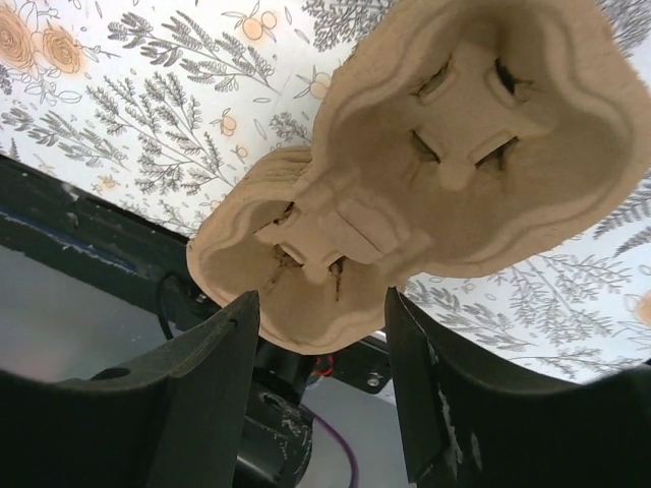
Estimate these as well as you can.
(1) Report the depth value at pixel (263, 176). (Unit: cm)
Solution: 18.4 cm
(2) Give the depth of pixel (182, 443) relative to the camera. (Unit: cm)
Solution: 7.2 cm
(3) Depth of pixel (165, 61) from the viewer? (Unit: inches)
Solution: 9.5 in
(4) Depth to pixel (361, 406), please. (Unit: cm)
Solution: 41.5 cm
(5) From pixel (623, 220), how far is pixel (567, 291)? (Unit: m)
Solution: 0.059 m
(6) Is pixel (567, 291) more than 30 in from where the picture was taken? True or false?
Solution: false
